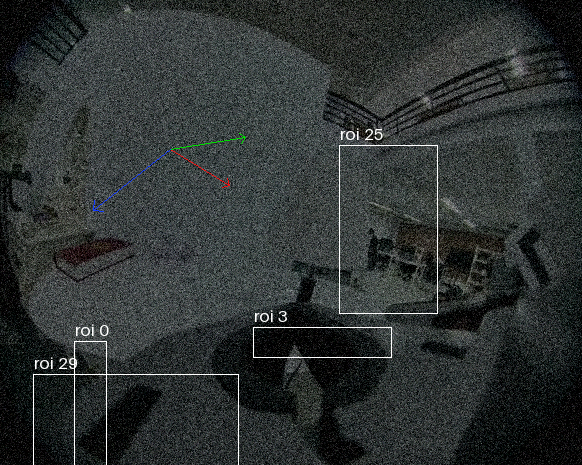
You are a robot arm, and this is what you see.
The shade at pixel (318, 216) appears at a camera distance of 8.1 inches.
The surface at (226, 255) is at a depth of 25.8 inches.
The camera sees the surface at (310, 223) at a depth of 8.1 inches.
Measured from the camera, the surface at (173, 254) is 19.1 inches away.
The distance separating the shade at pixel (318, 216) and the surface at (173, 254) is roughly 23.8 inches.
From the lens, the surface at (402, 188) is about 131.4 inches away.
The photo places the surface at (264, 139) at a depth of 24.3 inches.
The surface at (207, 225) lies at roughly 24.2 inches from the camera.
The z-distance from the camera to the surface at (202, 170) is 22.5 inches.
